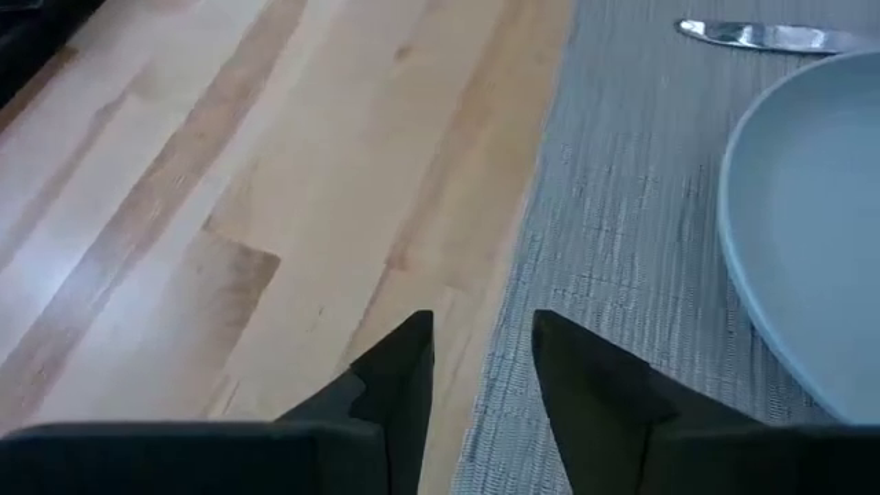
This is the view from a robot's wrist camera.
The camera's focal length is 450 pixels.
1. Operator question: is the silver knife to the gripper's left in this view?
no
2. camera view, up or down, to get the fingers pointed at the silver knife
up
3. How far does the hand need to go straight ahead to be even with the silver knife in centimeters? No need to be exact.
17
